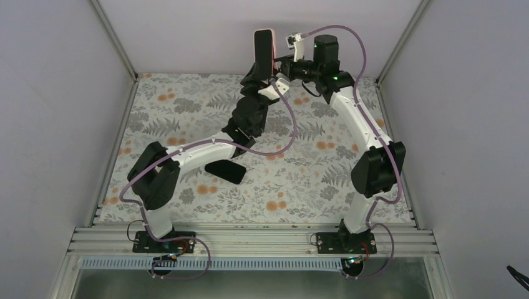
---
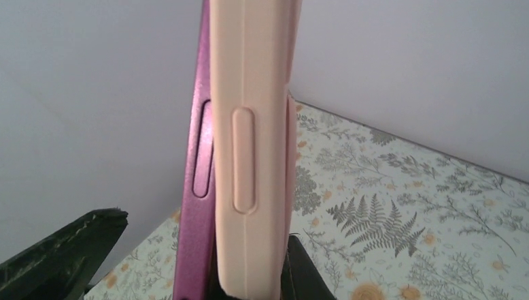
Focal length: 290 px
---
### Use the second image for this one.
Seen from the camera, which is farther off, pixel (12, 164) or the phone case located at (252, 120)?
pixel (12, 164)

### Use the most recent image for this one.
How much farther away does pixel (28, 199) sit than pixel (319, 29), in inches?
4.0 inches

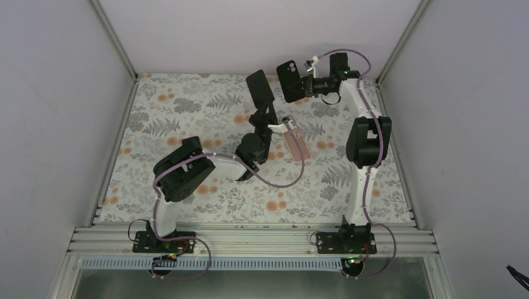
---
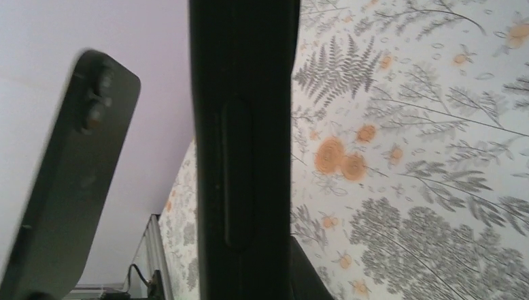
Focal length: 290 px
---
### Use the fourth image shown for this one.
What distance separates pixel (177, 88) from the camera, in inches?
30.0 inches

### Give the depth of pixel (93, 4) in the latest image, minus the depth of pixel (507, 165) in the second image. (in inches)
8.4 inches

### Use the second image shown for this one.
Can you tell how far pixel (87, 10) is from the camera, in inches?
21.4 inches

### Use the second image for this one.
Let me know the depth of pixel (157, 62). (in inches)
25.2 inches

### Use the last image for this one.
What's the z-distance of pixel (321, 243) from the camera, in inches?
12.8 inches

